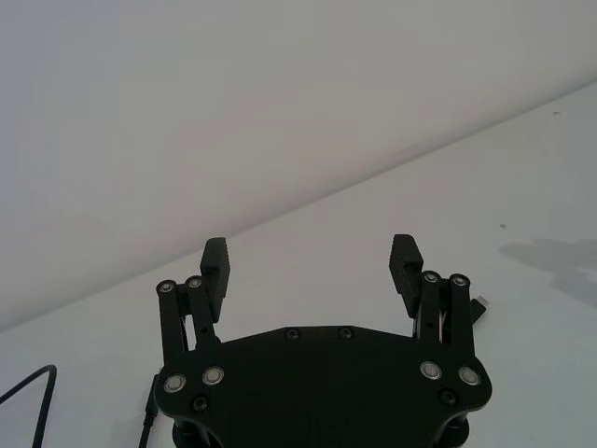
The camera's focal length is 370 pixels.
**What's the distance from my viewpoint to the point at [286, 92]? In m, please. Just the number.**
0.422

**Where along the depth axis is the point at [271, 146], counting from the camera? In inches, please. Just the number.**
17.1

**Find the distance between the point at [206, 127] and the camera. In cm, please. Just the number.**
39.5

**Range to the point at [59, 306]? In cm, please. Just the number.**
41.1

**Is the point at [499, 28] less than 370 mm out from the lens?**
Nope

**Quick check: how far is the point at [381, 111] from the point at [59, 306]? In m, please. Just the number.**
0.457

